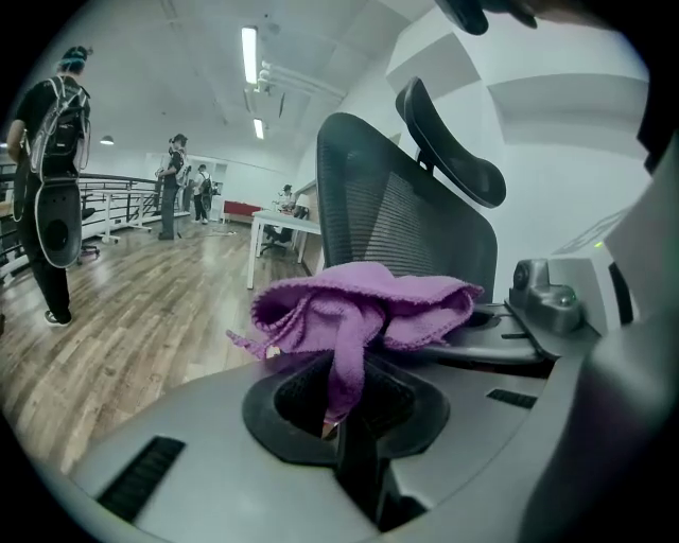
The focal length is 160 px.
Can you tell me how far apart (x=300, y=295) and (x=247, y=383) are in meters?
0.056

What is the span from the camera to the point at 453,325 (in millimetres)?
89

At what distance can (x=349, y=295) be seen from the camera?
0.318ft

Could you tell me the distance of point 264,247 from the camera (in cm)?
273.7

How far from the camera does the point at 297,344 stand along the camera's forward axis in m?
0.095

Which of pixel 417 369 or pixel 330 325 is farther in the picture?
pixel 330 325

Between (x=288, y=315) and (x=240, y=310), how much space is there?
1.429 meters

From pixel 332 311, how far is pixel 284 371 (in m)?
0.043

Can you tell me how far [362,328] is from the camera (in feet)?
0.299

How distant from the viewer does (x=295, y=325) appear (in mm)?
96

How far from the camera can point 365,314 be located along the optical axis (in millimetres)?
97

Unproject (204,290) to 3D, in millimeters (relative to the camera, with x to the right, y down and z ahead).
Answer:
(-1332, 181, 1280)

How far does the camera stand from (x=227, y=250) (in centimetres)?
232.2

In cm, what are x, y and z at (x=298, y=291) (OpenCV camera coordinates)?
(-2.6, 1.2, 9.7)

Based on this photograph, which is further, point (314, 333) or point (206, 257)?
point (206, 257)

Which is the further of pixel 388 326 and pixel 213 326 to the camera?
pixel 213 326

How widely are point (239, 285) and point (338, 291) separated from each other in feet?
5.956
